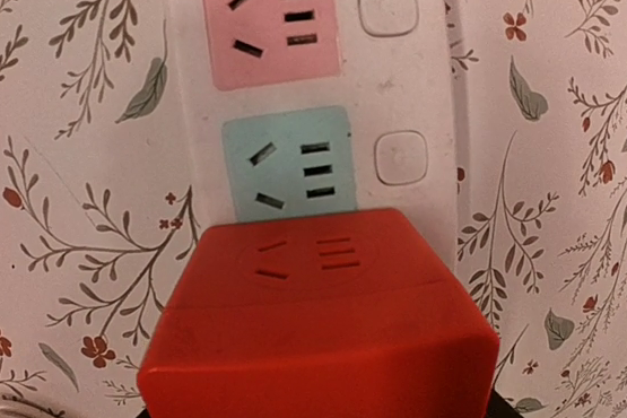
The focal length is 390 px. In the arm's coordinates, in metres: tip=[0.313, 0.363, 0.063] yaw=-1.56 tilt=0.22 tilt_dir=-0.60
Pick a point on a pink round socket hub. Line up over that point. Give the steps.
Pink round socket hub: pixel (271, 26)
Going straight down, the gripper lands at: (305, 283)
Gap right in the picture ≈ -0.008 m
Gap up in the picture ≈ 0.090 m
Picture right, in the arm's axes = (cos(yaw), sin(yaw)) = (cos(-1.56), sin(-1.56)) = (0.011, -1.000)
Picture up, in the arm's axes = (-sin(yaw), cos(yaw)) = (1.000, 0.011)
Move = gap right * picture right + gap up * picture up = -0.008 * (0.011, -1.000) + 0.090 * (1.000, 0.011) = (0.090, 0.009) m
New position = tip + move = (0.313, 0.363) + (0.090, 0.009) = (0.403, 0.372) m
Distance to move = sqrt(0.090^2 + 0.009^2) = 0.090 m
Lined up to begin with (within 0.02 m)? 0.090 >= 0.02, so no
